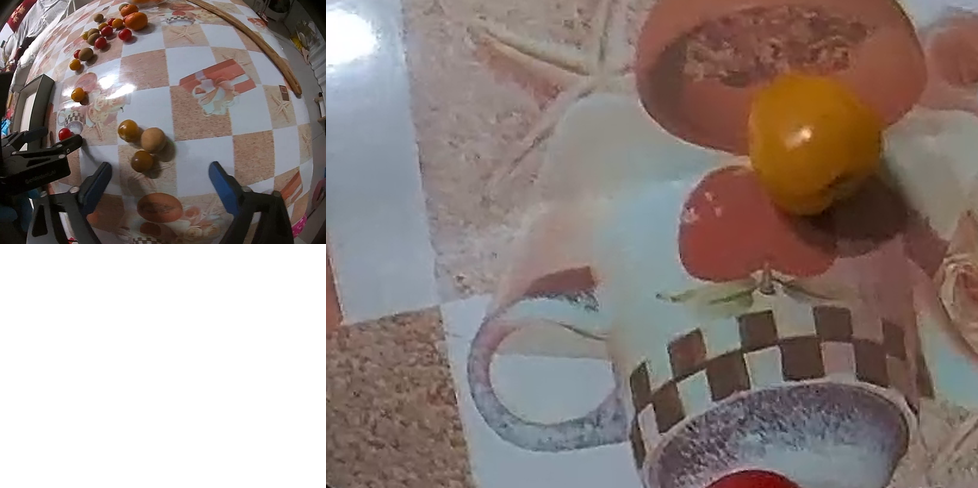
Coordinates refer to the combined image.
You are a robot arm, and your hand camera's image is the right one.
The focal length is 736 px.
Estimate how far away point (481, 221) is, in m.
0.124
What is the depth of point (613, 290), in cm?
12.1
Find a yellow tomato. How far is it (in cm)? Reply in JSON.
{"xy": [812, 143], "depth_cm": 10.5}
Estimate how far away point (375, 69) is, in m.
0.129
